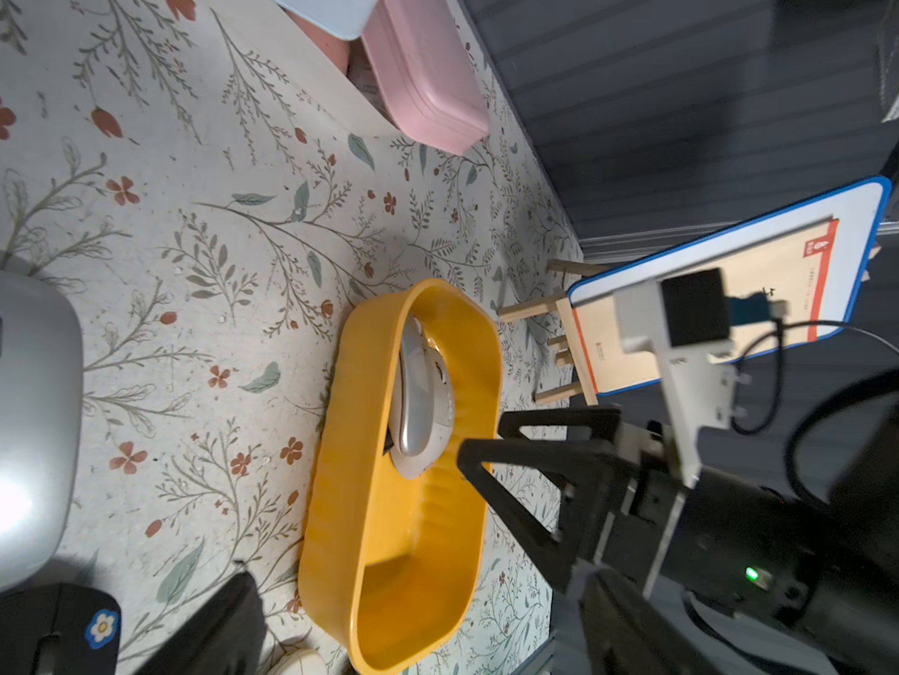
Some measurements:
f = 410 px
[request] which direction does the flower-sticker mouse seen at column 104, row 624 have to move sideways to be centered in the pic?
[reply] right
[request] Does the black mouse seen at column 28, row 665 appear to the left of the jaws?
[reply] yes
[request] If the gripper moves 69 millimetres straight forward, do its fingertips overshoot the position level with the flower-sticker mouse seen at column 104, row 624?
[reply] yes
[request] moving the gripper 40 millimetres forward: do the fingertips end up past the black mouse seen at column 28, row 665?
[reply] yes
